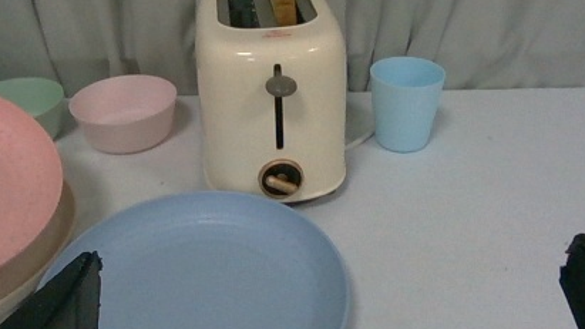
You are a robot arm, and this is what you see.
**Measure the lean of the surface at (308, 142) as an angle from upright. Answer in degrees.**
4

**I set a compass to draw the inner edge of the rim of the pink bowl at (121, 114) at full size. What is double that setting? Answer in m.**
0.11

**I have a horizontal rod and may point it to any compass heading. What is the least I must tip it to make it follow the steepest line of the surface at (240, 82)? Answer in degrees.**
83

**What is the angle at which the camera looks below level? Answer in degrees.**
34

